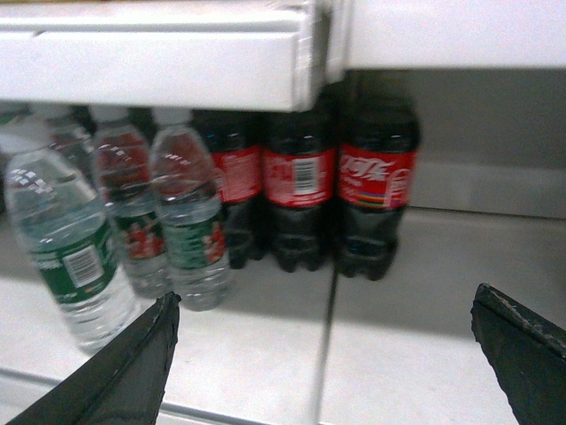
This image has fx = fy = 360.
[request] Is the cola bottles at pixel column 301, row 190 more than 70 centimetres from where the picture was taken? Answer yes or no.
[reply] No.
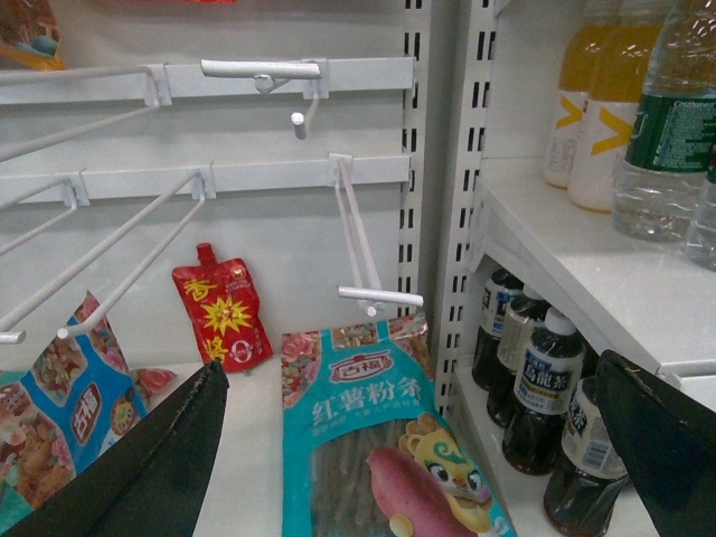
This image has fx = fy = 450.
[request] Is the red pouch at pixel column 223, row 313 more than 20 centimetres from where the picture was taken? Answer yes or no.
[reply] Yes.
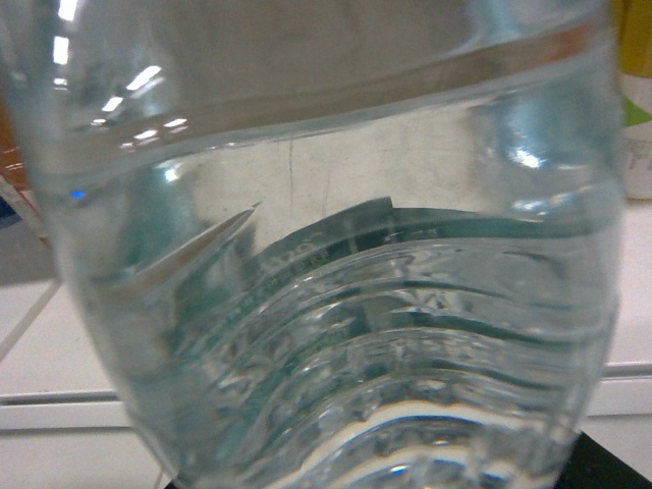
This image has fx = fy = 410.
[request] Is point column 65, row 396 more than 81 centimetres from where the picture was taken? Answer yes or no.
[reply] No.
